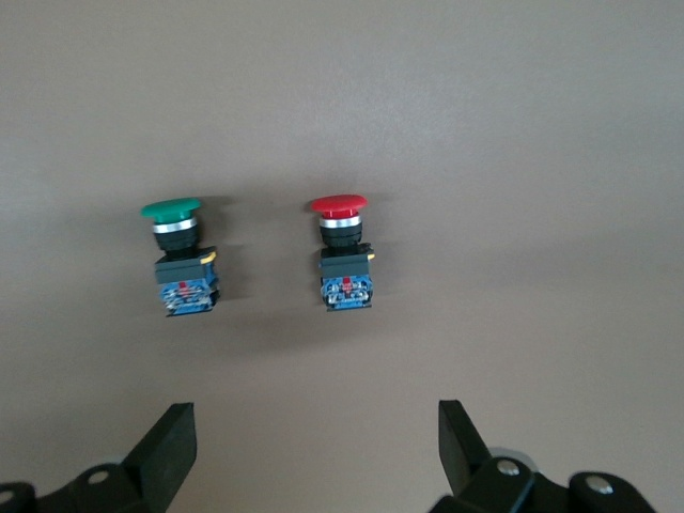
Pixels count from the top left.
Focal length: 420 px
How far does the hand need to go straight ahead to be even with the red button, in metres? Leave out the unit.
0.132

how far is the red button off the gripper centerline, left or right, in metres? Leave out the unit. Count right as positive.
0.013

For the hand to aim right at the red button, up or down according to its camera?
up

